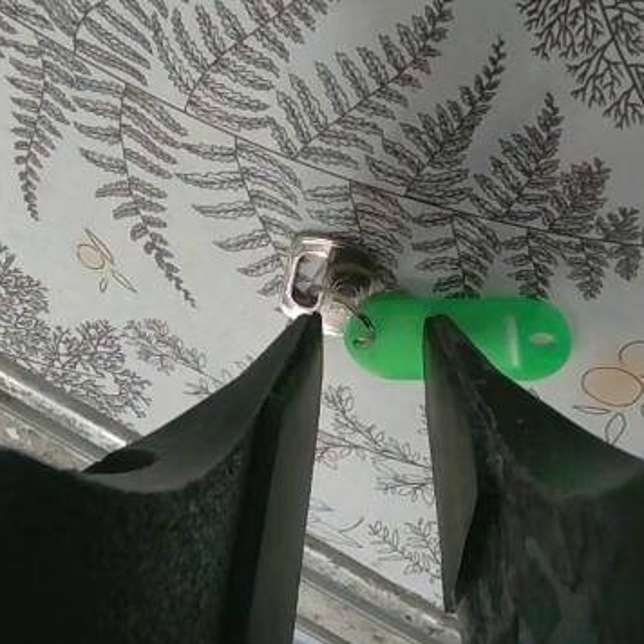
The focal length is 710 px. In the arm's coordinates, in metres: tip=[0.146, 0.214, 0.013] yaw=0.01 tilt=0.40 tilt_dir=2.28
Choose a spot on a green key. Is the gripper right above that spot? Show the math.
Green key: pixel (521, 335)
Where the gripper would land: (382, 309)
Gap right in the image ≈ 0.030 m
Gap up in the image ≈ -0.001 m
Image right, in the arm's axes = (cos(yaw), sin(yaw)) = (cos(0.01), sin(0.01)) = (1.000, 0.010)
Image up, in the arm's axes = (-sin(yaw), cos(yaw)) = (-0.010, 1.000)
Move = gap right · image right + gap up · image up = 0.030 · (1.000, 0.010) + (-0.001) · (-0.010, 1.000) = (0.030, -0.001) m
Goal = tip + move = (0.146, 0.214) + (0.030, -0.001) = (0.176, 0.213) m
Distance to move = √(0.030² + (-0.001)²) = 0.030 m
Lined up (within 0.02 m)? 0.030 ≥ 0.02, so no
